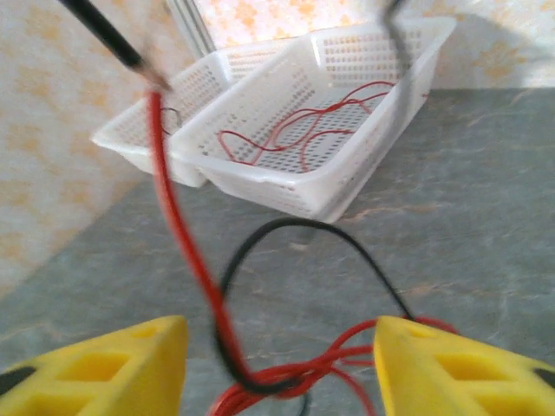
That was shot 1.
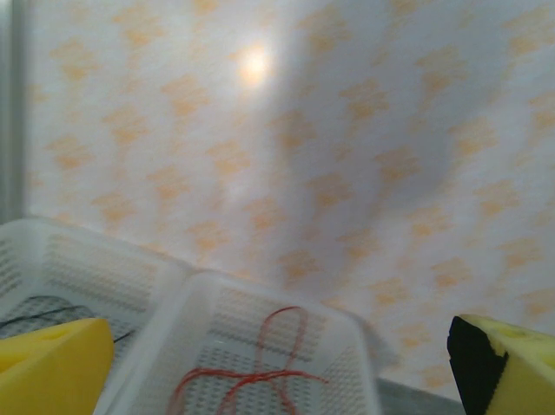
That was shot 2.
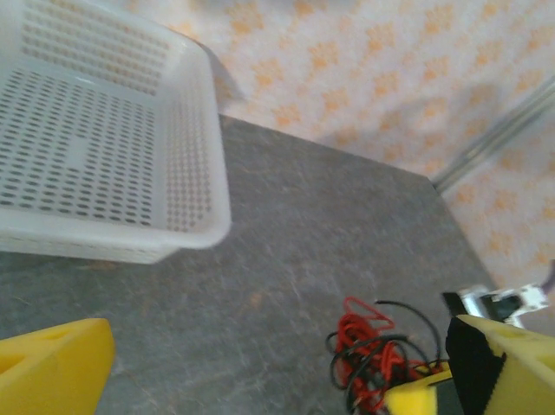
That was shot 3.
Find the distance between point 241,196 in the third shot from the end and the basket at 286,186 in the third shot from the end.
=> 6.5 in.
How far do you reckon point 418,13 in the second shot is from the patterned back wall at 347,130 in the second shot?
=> 5.8 in.
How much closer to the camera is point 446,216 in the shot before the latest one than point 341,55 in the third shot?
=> 3.6 in.
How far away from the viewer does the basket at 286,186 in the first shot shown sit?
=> 11.8 in.
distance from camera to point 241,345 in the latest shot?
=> 13.8 in.
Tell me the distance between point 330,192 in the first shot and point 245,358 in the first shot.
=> 6.7 in.
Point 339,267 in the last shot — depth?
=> 19.6 in.
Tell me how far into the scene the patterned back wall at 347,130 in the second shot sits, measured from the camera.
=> 17.1 in.
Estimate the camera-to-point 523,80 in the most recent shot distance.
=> 26.6 in.
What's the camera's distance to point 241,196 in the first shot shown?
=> 17.9 in.
